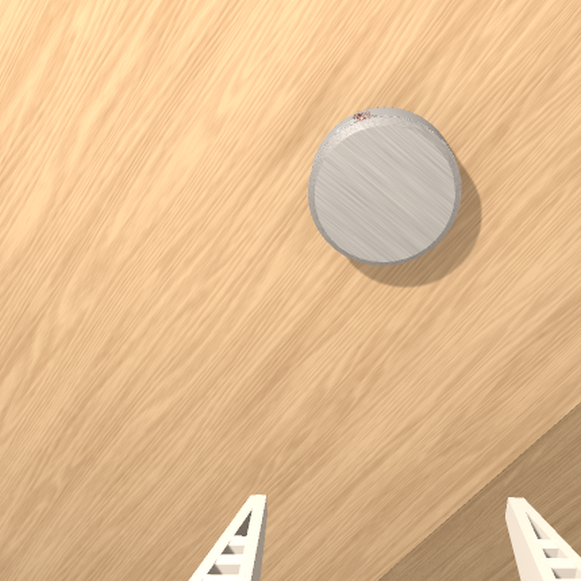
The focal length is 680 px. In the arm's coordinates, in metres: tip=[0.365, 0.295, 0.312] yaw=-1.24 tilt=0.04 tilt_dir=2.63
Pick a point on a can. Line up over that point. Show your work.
Can: pixel (384, 187)
Spot straight below the gripper: (370, 166)
Error right in the image ≈ 0.009 m
Error up in the image ≈ -0.011 m
Image right, in the arm's axes = (cos(yaw), sin(yaw)) = (cos(-1.24), sin(-1.24)) = (0.325, -0.946)
Image up, in the arm's axes = (-sin(yaw), cos(yaw)) = (0.946, 0.325)
Move = error right × image right + error up × image up = 0.009 × (0.325, -0.946) + (-0.011) × (0.946, 0.325) = (-0.007, -0.012) m
Target = tip + move = (0.365, 0.295) + (-0.007, -0.012) = (0.358, 0.283) m
Distance to move = √((-0.007)² + (-0.012)²) = 0.014 m
Lined up to begin with (within 0.02 m)? 0.014 < 0.02, so yes
